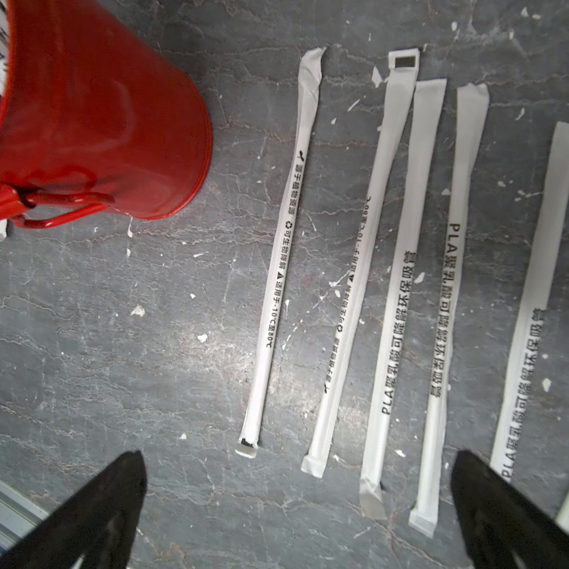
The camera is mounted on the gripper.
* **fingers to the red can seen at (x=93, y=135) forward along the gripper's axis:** 72 mm
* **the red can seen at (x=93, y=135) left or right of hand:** left
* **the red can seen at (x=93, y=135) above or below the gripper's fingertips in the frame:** above
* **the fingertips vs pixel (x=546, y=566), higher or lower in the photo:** higher
